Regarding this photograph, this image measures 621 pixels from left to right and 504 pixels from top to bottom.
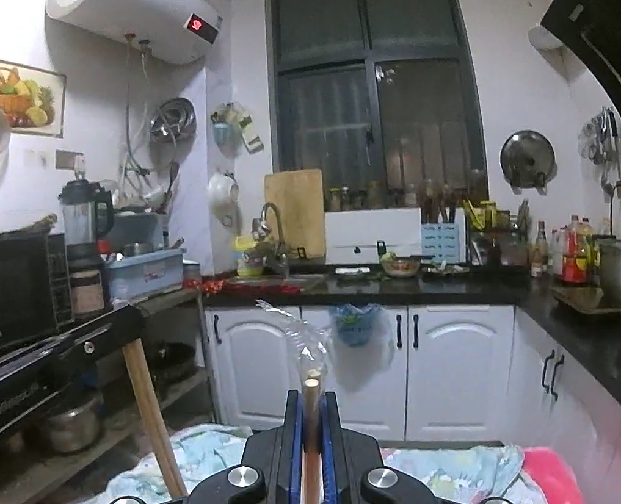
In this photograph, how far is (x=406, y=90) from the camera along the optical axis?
6.350 ft

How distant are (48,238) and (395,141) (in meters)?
1.723

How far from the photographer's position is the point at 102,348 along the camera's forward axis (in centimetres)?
14.7

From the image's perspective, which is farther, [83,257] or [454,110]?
[454,110]

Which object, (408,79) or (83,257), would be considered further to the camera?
(408,79)

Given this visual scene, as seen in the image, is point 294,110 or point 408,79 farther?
point 294,110

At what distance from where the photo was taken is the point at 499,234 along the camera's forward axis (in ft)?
5.384

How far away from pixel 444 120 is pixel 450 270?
836 millimetres

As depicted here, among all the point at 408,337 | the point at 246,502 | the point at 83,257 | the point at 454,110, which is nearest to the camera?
the point at 246,502

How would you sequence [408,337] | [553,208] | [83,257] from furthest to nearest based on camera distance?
1. [553,208]
2. [408,337]
3. [83,257]

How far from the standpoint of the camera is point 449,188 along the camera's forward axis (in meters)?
1.833

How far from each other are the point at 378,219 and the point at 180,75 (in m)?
1.332

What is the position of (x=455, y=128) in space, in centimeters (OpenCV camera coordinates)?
(77.3, -69.1, 185.0)

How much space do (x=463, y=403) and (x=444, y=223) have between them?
2.935ft

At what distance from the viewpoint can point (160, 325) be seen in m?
1.618

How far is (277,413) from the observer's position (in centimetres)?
152.0

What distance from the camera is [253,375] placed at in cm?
153.1

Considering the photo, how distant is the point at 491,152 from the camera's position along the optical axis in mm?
1717

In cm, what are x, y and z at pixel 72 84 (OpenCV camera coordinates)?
(-100.0, -76.6, 126.0)

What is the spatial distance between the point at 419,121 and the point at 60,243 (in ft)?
5.862

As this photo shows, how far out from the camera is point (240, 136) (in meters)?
2.051

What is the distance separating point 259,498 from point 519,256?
1810 millimetres

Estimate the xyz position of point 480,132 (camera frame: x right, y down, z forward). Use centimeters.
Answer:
(87.3, -64.9, 174.7)
